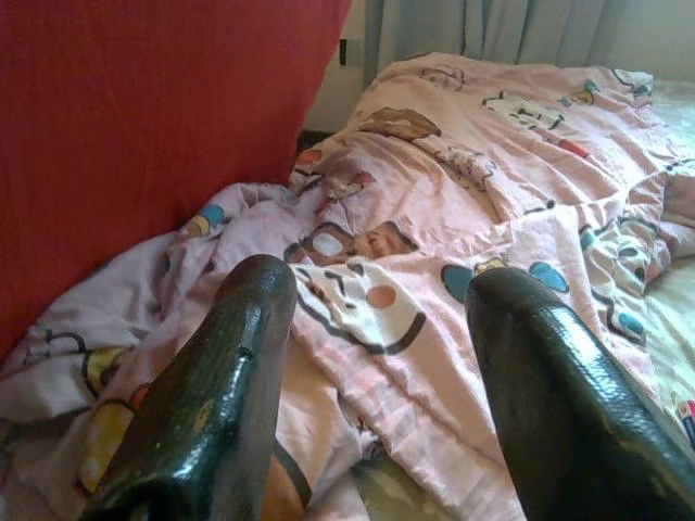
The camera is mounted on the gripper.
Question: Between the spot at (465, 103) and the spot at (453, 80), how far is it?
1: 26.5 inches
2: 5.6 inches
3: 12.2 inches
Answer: 2

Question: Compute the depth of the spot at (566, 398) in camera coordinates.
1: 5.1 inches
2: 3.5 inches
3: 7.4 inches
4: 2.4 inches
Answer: 4

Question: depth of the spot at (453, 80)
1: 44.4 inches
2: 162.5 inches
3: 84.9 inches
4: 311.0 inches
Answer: 1

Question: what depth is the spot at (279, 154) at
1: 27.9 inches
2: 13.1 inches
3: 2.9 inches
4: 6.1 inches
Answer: 1

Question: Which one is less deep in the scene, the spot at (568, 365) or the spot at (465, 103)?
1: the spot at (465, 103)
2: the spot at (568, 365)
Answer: 2

